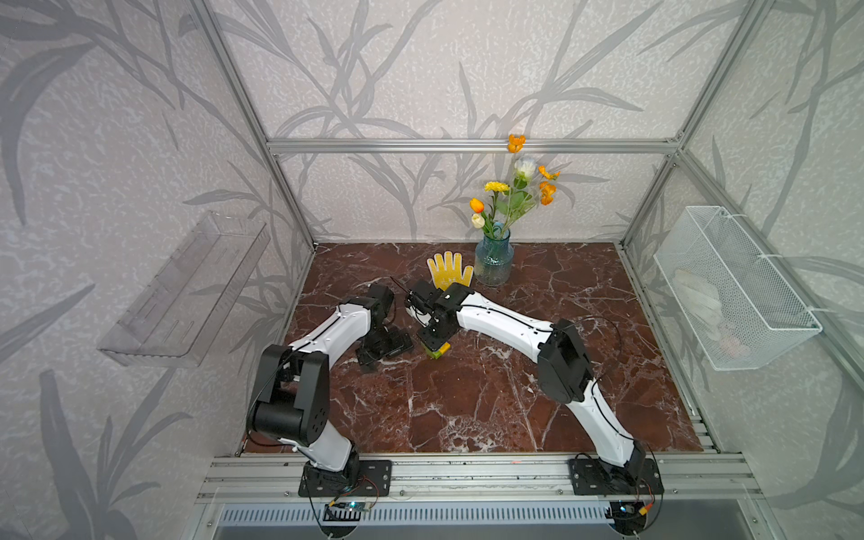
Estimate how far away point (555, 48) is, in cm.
79.9
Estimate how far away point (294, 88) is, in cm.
85.6
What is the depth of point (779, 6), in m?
0.70
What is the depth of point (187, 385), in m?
0.71
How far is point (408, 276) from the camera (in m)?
1.14
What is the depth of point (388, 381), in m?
0.90
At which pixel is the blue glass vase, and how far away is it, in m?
(494, 253), 1.056 m
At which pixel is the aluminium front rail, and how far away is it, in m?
(693, 478), 0.768 m
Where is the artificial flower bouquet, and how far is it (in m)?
(509, 204), 0.968 m
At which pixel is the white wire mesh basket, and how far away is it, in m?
(749, 315), 0.618 m
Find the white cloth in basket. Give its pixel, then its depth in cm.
(701, 299), 78.9 cm
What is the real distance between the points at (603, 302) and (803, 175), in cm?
55.0
